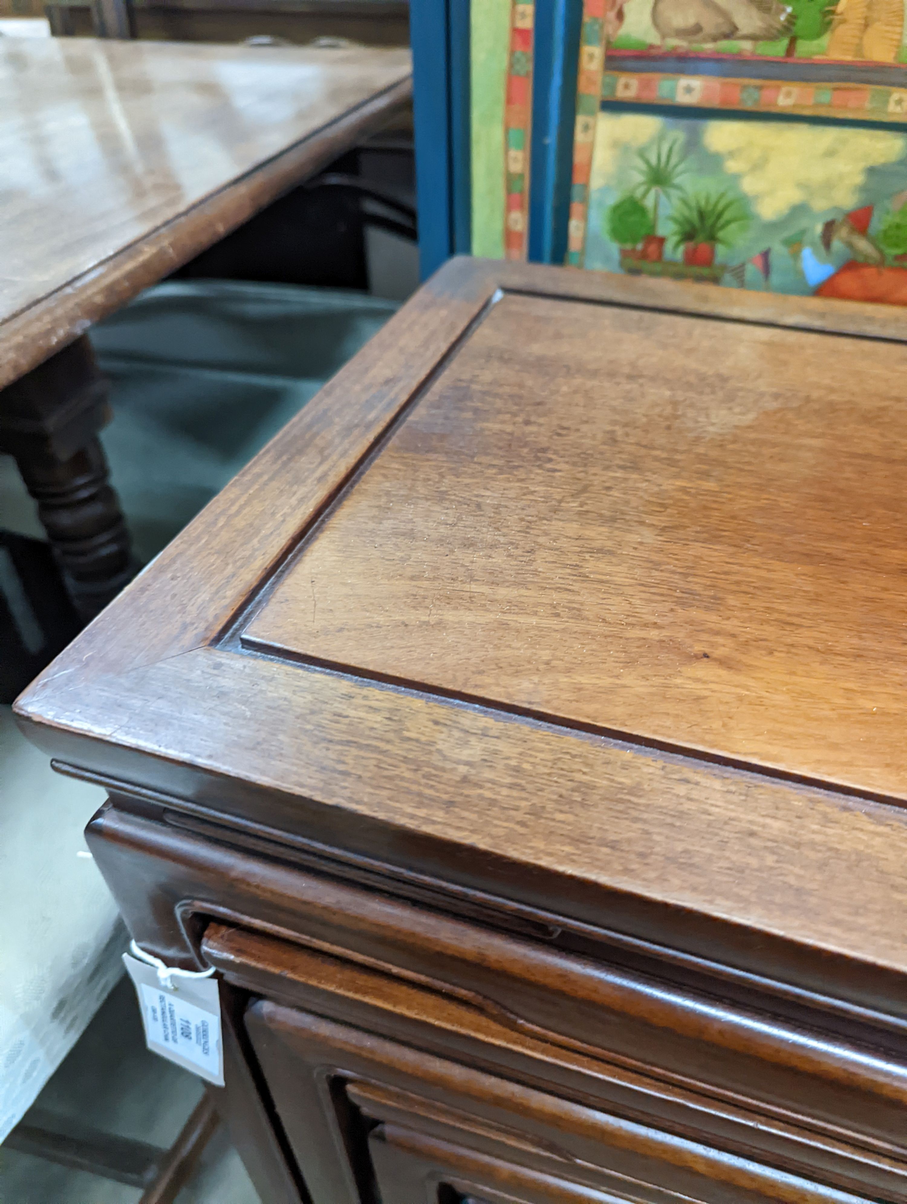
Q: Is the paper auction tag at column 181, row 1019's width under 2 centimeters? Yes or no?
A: No
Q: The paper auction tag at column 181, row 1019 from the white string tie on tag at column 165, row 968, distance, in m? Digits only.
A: 0.024
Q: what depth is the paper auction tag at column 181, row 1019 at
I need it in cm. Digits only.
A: 42.7
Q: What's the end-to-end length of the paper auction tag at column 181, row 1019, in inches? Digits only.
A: 2.4
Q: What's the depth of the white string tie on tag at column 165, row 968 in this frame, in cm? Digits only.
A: 41.8
